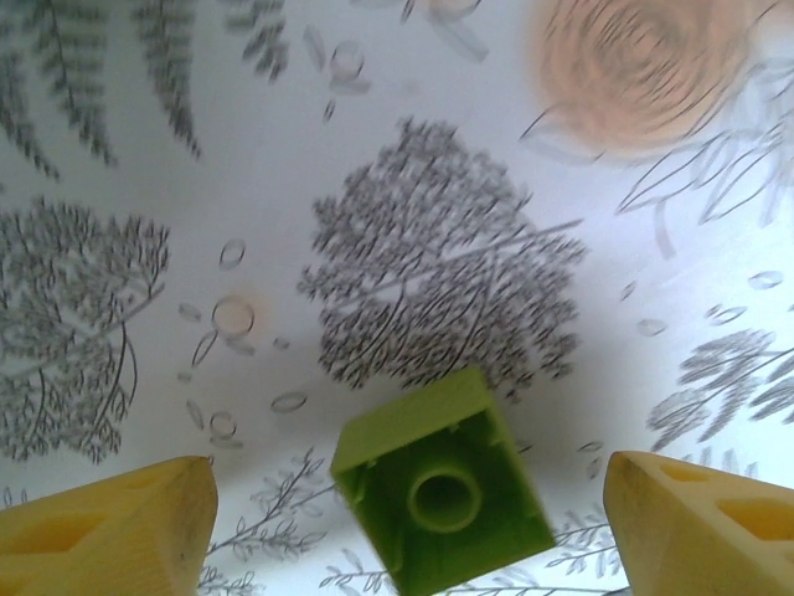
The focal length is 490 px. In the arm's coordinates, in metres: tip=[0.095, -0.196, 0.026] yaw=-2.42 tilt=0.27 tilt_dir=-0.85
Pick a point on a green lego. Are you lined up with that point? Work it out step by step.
Green lego: at (441, 497)
Going straight down, the gripper lands at: (410, 475)
Gap right in the image ≈ 0.006 m
Gap up in the image ≈ -0.004 m
Image right, in the arm's axes = (cos(yaw), sin(yaw)) = (cos(-2.42), sin(-2.42)) = (-0.751, -0.661)
Image up, in the arm's axes = (-sin(yaw), cos(yaw)) = (0.661, -0.751)
Move = gap right × image right + gap up × image up = 0.006 × (-0.751, -0.661) + (-0.004) × (0.661, -0.751) = (-0.007, -0.001) m
Target = tip + move = (0.095, -0.196) + (-0.007, -0.001) = (0.088, -0.197) m
Distance to move = √((-0.007)² + (-0.001)²) = 0.007 m
Lined up (within 0.02 m)? 0.007 < 0.02, so yes
